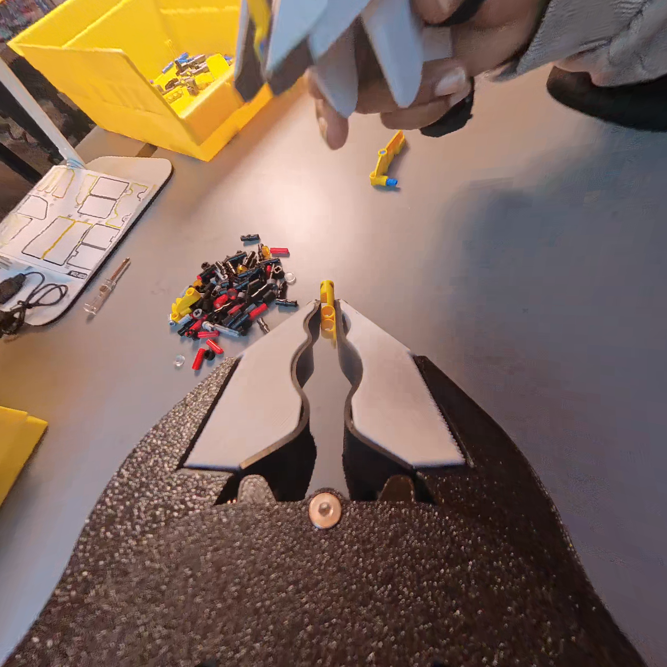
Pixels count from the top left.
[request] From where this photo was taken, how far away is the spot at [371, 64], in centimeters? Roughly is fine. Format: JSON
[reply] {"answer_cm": 15}
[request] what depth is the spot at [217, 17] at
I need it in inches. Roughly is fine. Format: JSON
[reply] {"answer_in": 15}
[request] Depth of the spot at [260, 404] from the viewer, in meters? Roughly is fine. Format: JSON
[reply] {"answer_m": 0.08}
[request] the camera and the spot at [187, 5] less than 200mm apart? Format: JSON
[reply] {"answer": false}
